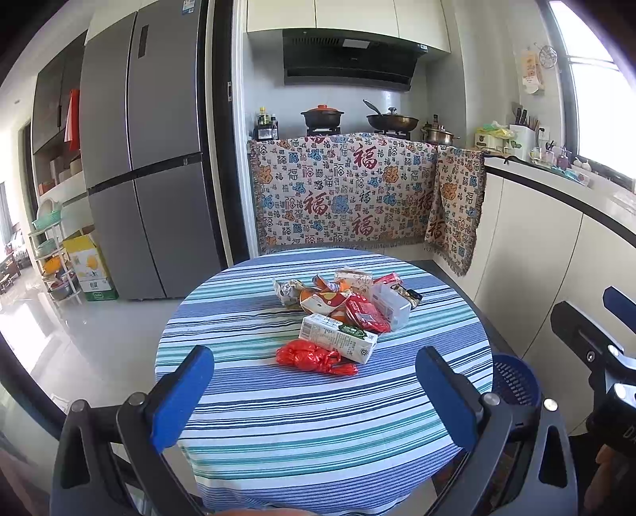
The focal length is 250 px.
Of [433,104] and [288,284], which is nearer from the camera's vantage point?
[288,284]

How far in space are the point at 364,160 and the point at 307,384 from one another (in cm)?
102.4

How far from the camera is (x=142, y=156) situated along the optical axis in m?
0.896

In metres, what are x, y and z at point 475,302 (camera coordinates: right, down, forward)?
(0.778, 0.145, 0.984)

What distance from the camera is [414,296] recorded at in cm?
48.4

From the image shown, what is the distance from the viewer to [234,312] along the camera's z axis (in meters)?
0.495

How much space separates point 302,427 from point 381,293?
0.902 ft

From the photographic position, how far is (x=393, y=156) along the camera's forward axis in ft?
3.418

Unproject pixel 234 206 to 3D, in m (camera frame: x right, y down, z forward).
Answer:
(-0.367, -0.303, 1.071)

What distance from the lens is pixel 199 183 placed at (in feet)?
3.297

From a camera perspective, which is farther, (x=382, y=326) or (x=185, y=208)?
(x=185, y=208)

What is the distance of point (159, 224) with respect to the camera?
3.546ft

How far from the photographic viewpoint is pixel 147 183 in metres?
0.965

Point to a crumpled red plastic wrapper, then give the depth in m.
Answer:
(314, 356), 0.349 m

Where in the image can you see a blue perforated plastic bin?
(514,383)

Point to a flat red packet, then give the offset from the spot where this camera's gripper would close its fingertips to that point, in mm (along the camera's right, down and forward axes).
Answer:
(365, 313), offset (88, 35, 274)

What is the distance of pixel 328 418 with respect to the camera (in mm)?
281

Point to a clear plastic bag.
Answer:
(391, 305)

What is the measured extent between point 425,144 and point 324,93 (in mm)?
813

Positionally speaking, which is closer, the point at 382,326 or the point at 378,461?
the point at 378,461

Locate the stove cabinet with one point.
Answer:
[342,190]

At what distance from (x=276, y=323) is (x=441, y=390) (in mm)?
407
